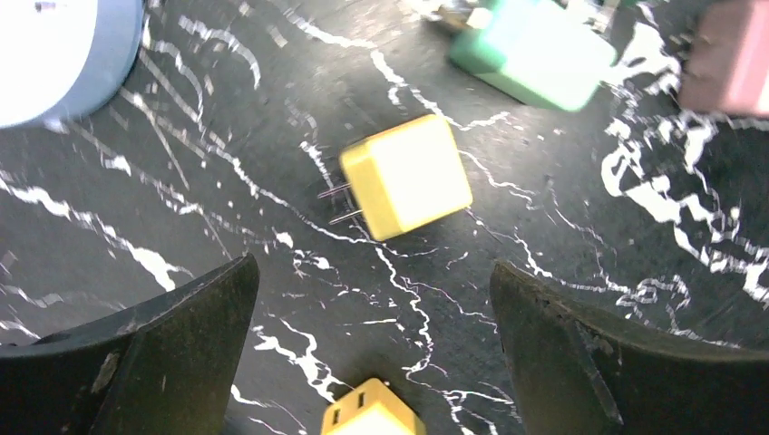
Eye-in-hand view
In terms of width, is the yellow plug cube at 402,167 smaller than 1.9cm? (Y/N)
N.

Taking the yellow plug cube at 402,167 as the starting point, is the yellow plug block at 369,412 up or down in the frame?
Down.

